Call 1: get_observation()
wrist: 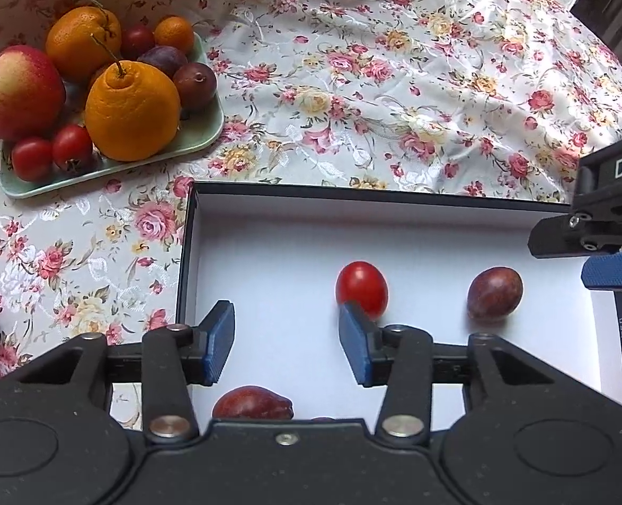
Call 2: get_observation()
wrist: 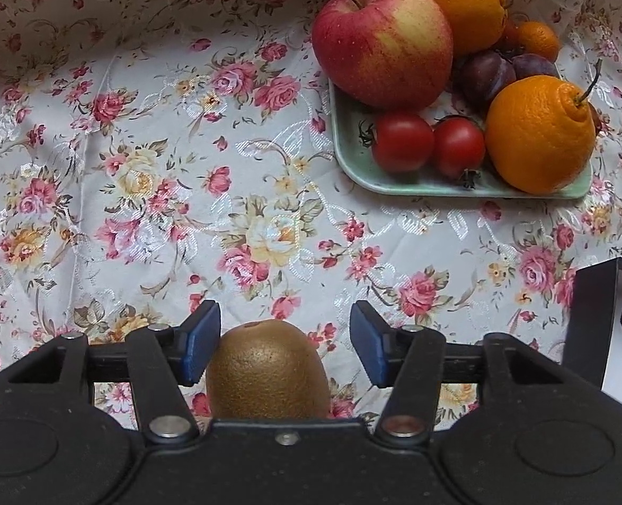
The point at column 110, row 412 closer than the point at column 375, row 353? no
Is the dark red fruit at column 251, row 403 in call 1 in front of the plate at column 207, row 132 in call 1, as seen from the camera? yes
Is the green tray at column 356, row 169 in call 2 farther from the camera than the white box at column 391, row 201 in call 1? no
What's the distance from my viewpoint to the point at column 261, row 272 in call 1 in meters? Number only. 0.242
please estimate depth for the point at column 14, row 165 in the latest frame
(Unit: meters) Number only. 0.194
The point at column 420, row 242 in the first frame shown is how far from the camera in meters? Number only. 0.266
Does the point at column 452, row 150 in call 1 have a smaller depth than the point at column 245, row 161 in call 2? no
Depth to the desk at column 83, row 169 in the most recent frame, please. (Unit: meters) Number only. 0.191
